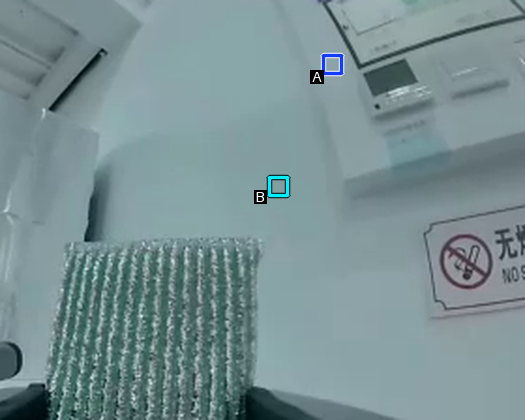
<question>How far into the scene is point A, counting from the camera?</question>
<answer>approximately 19.0 in</answer>
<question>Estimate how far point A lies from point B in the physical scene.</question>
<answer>approximately 8.8 in</answer>
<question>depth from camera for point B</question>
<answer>approximately 19.4 in</answer>
